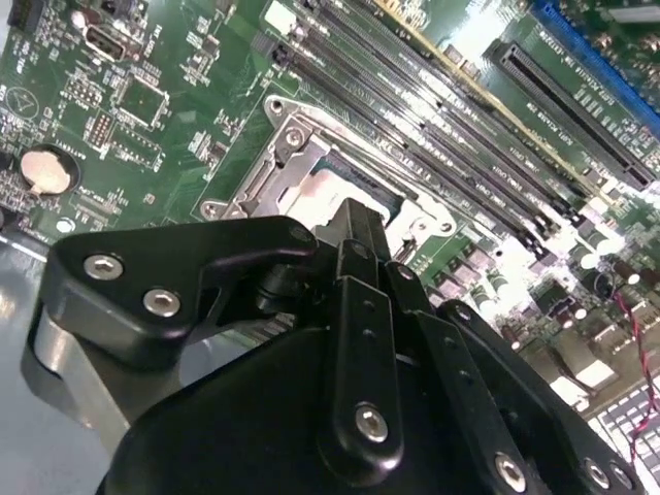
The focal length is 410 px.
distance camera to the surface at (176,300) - 72 mm
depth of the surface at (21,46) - 155 mm
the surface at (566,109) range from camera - 160 mm
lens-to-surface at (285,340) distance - 82 mm
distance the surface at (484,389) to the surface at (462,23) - 134 mm
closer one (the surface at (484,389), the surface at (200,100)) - the surface at (484,389)
